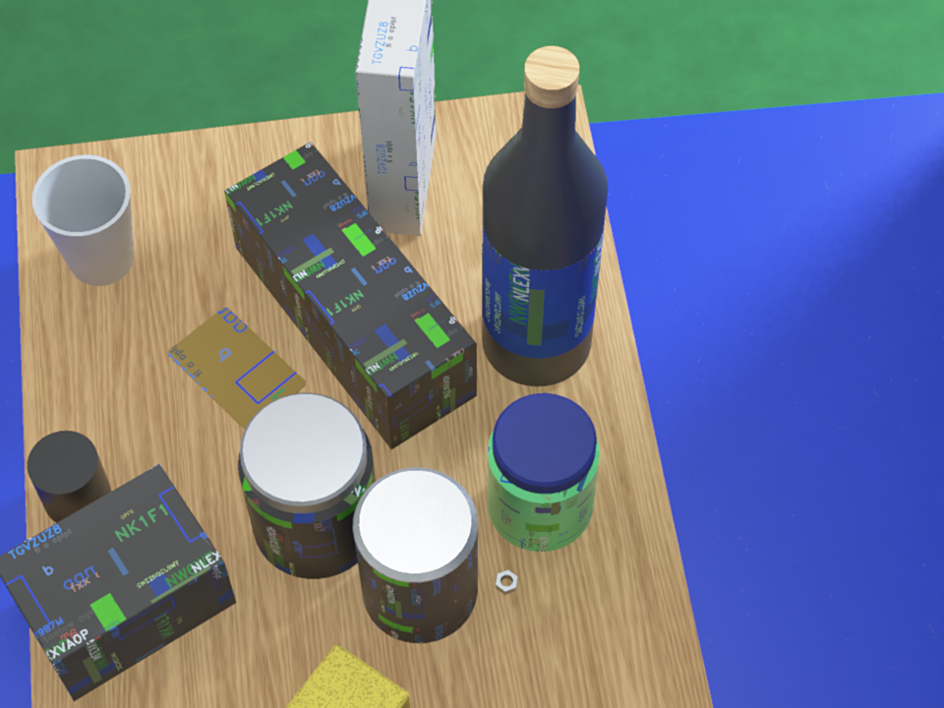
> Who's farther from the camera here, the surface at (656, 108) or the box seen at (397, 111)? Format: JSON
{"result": "surface at (656, 108)"}
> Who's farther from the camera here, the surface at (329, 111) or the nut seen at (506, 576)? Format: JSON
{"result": "surface at (329, 111)"}
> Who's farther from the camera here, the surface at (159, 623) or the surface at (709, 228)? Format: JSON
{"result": "surface at (709, 228)"}
